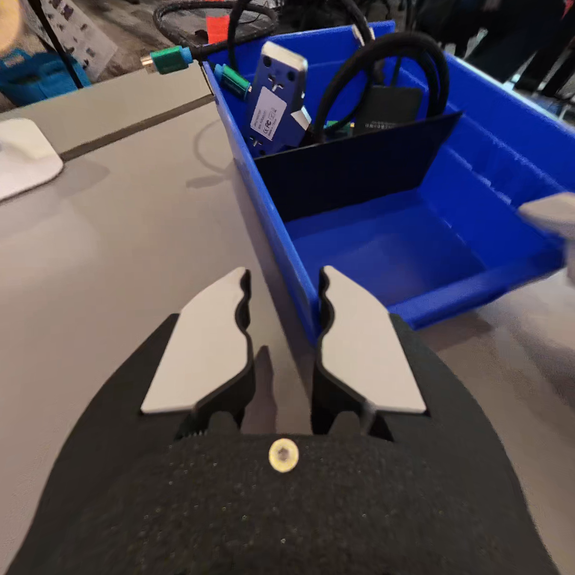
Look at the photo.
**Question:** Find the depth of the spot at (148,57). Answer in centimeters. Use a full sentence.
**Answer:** From the viewpoint of this photo, the spot at (148,57) is 20.3 centimeters away.

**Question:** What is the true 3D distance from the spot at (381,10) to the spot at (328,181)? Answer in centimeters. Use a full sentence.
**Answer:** The distance of the spot at (381,10) from the spot at (328,181) is about 386.8 centimeters.

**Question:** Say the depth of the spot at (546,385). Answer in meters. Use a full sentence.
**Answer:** In camera coordinates, the spot at (546,385) has a depth of 0.180 meters.

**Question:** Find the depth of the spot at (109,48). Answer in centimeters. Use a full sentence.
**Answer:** The spot at (109,48) sits 153.5 centimeters from the camera.

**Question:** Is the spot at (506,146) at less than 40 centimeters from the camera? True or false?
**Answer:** True

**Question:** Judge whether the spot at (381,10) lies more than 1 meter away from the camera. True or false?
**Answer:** True

